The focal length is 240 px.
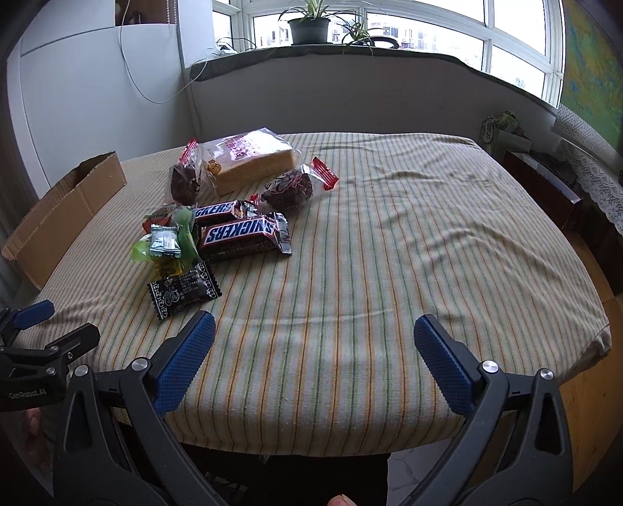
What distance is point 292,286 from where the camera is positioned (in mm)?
159

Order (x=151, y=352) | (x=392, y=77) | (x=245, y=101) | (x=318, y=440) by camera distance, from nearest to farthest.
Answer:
(x=318, y=440) → (x=151, y=352) → (x=392, y=77) → (x=245, y=101)

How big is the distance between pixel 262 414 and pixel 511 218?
292 mm

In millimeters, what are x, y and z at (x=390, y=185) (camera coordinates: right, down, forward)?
(86, -67, 251)

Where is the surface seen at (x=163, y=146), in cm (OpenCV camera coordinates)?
(-47.8, -32.0, 61.4)

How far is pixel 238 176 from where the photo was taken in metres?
0.248

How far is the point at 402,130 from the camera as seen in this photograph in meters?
0.718

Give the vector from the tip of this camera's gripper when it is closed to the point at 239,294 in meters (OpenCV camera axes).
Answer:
(-0.051, -0.003, 0.026)

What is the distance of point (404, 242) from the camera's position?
0.184 meters

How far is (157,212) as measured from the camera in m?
0.202

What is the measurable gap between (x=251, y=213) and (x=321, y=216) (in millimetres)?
62

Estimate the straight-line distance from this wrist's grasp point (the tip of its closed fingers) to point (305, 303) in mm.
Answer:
21

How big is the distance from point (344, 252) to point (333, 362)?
8.5 centimetres

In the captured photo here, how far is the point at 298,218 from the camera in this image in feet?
0.692

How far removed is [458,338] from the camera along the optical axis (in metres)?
0.123

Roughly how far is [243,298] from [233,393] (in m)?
0.064

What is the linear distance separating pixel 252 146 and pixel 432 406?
0.297 meters

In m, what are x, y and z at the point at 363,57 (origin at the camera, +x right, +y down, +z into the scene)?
(0.158, -0.583, 0.562)

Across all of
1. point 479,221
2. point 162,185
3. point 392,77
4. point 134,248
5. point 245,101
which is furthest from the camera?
point 245,101

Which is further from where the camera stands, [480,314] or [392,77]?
[392,77]

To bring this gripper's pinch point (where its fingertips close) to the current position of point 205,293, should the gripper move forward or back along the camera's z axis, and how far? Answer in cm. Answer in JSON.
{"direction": "forward", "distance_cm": 2.1}

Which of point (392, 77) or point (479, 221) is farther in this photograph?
point (392, 77)

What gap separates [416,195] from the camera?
0.774ft

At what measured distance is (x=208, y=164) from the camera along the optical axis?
0.764ft

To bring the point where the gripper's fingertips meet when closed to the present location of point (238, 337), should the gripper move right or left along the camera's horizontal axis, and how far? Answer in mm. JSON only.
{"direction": "left", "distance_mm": 46}

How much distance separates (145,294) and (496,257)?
296 millimetres

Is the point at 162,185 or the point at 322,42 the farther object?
the point at 322,42
